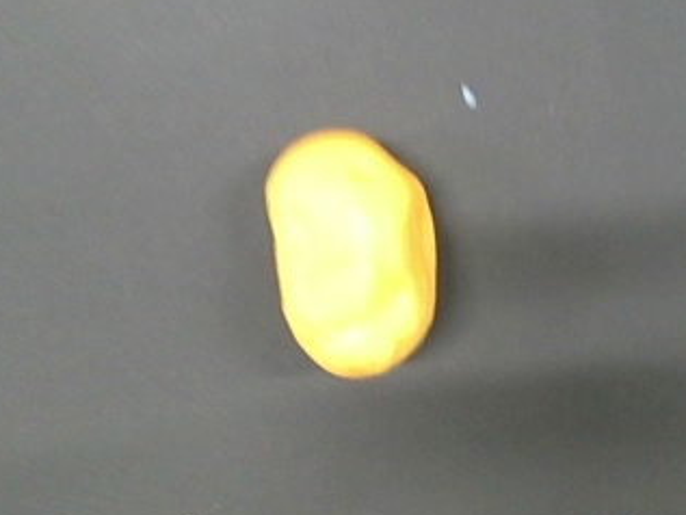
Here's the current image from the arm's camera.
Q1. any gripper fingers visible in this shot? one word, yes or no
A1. No

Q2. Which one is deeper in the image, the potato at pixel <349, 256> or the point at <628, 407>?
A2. The point at <628, 407>.

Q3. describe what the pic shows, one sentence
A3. A smooth, lumpy yellow-orange oblong object, a bit like a potato, sits alone on a plain dark grey surface with a small pale speck up and to its right.

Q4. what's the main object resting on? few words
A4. a plain dark grey surface

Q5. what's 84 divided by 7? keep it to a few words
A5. 12

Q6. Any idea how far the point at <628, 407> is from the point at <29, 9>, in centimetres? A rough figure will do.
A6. 30 cm.

